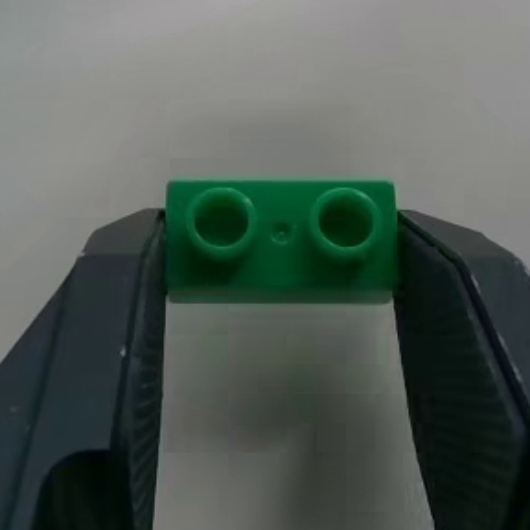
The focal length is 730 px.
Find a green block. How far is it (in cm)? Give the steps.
Position in the image: (247, 241)
Edge pixels: (281, 181), (281, 302)
Size in the image = 302 - 181 = 121 px
Actual size ≈ 1.6 cm
Distance from the camera = focal length * actual size / size in the image = 730 * 1.6 / 121 = 9.7 cm
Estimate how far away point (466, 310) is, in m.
0.07
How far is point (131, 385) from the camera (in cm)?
6.6
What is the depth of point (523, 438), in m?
0.06
